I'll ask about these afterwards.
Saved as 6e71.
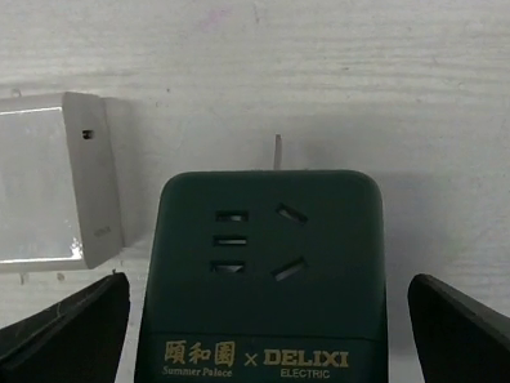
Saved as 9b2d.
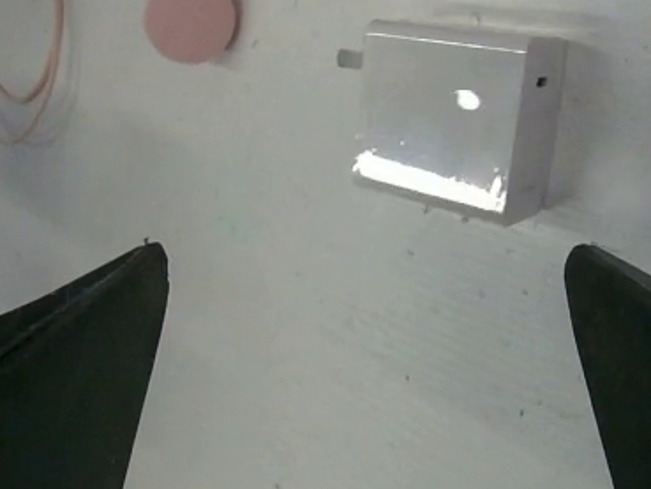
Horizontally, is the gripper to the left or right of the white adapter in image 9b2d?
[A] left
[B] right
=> A
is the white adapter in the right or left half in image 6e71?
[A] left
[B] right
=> A
